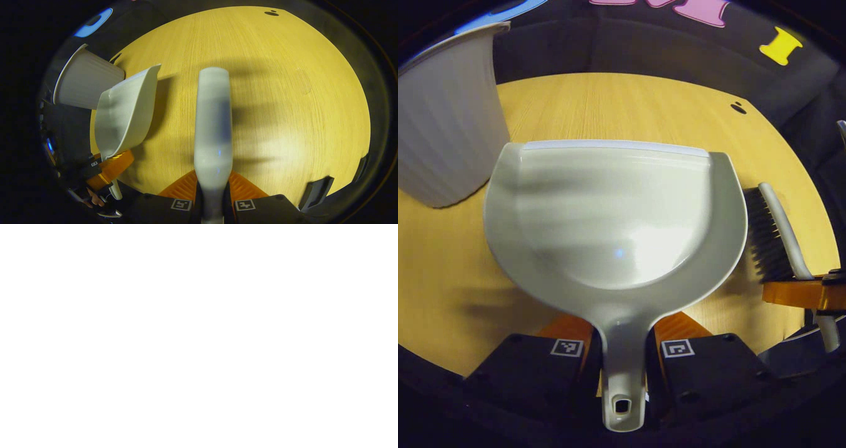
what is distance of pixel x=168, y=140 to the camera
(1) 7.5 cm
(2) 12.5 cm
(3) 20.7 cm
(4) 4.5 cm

(3)

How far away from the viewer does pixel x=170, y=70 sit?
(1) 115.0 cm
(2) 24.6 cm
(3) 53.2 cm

(2)

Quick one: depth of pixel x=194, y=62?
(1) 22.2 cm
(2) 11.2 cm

(1)

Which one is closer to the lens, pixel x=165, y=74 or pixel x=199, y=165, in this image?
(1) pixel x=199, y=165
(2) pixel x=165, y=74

(1)

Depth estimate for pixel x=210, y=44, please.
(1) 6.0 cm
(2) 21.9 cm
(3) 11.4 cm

(2)

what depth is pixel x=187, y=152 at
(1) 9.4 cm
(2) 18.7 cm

(2)

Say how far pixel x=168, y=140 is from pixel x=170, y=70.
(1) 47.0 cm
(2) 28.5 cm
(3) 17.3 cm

(3)

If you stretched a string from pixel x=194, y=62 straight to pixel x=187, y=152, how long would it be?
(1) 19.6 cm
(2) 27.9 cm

(1)

